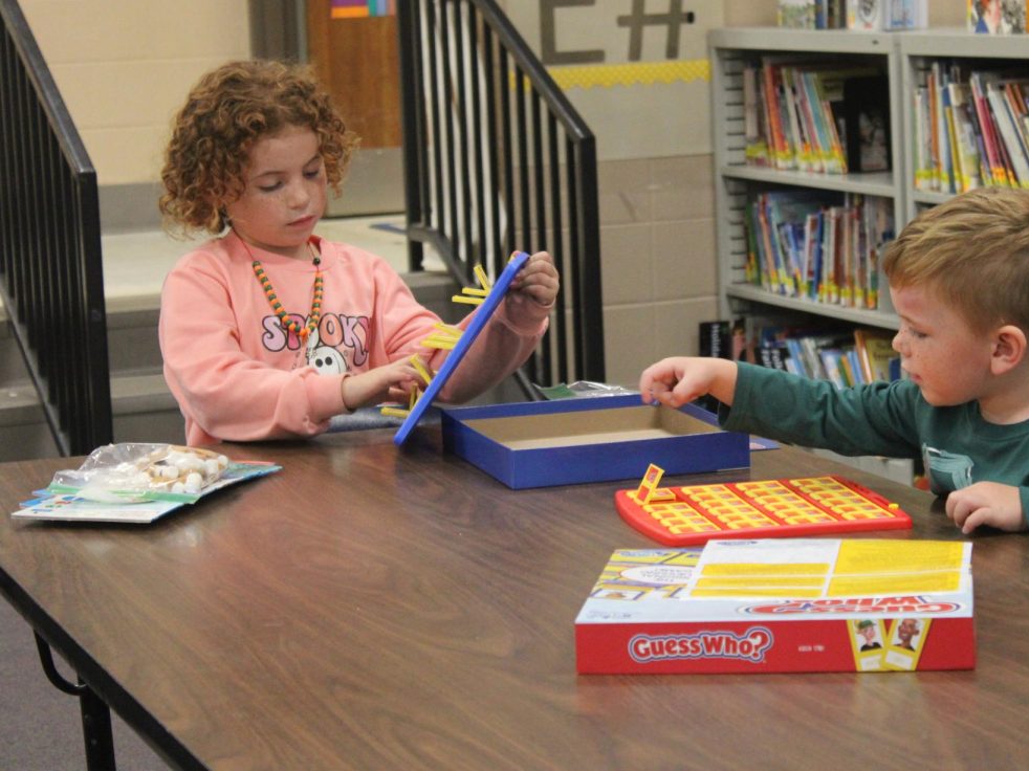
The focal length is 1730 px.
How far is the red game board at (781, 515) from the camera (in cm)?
169.0
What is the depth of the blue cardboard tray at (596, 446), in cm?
197.8
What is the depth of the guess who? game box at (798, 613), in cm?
129.1
